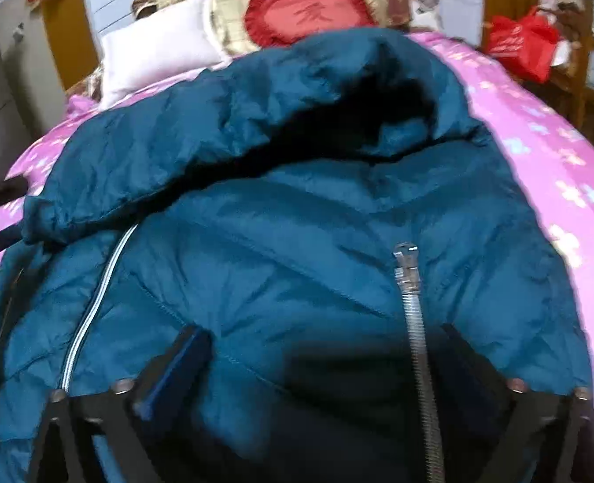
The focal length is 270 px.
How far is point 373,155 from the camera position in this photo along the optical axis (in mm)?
172

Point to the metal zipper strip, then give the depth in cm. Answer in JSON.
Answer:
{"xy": [414, 326], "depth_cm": 10.2}

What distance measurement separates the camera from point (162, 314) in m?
0.115

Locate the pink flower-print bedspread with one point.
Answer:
[577,185]

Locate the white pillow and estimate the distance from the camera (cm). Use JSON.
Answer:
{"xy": [159, 48], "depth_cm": 58.0}

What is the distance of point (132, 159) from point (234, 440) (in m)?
0.160

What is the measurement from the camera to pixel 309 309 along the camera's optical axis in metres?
0.112

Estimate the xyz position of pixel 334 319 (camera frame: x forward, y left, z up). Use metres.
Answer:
(0.109, -0.015, -0.032)

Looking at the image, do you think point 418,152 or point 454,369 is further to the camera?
point 418,152

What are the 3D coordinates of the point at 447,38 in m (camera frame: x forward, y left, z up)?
(0.659, -0.520, 0.743)

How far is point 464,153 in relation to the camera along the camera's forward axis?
0.158 m

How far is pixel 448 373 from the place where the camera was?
7.7 cm

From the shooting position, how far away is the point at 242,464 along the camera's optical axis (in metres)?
0.072

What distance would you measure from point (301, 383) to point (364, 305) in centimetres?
4.3

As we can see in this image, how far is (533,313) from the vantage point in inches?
3.36

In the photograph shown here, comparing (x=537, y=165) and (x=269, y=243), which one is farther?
(x=537, y=165)

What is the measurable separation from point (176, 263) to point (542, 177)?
31.8 centimetres

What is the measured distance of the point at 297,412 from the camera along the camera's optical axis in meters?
0.086

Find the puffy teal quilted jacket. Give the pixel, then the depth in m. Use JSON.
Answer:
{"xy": [295, 220], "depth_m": 0.142}

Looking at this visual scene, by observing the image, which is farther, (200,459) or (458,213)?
(458,213)

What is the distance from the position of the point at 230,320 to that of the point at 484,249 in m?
0.126

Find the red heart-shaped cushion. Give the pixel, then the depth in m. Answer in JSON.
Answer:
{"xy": [308, 17], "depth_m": 0.685}

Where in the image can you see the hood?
(392,70)
